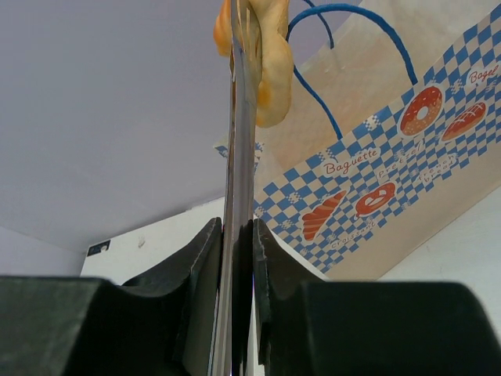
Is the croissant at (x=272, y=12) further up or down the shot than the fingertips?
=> Up.
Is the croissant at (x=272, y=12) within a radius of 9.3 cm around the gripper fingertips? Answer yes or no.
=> no
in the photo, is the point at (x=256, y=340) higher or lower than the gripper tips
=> Lower.
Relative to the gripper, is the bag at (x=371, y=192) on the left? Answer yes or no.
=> no
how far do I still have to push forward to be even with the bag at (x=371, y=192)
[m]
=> 0.126 m forward.
